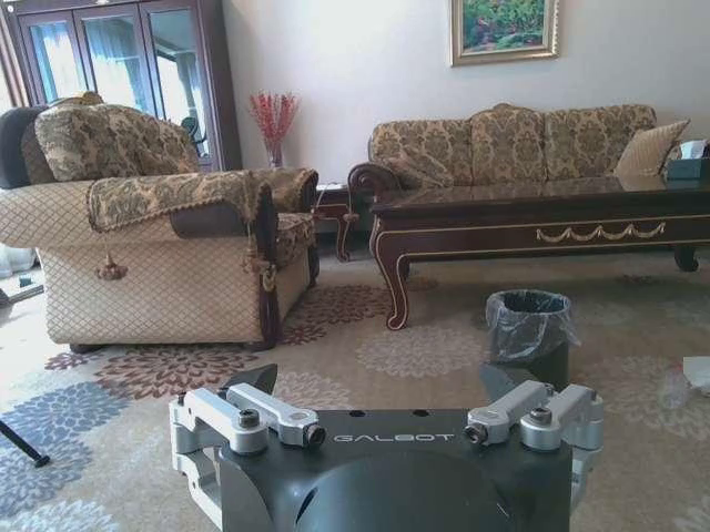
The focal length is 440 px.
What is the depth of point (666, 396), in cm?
117.9
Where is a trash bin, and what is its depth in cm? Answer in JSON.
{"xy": [530, 326], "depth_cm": 114.3}
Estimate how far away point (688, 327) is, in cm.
160.1
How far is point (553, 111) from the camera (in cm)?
341.0
